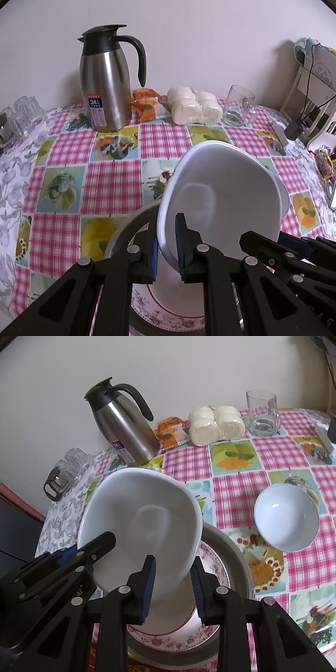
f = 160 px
What is the true 3D distance from point (108, 163) to the steel thermos jug at pixel (107, 80)? ~18.9 centimetres
depth from camera for point (247, 227) ~13.9 centimetres
Report the depth value at the large white bowl at pixel (219, 196). ~16.5 centimetres
How far is the steel thermos jug at pixel (107, 80) from me, looking through this camera? ~29.5 centimetres
I'd like to know the distance between the large white bowl at pixel (219, 196) and point (105, 268). ~13.6 centimetres
Give me the range from the camera to point (94, 139). ~37.6 centimetres
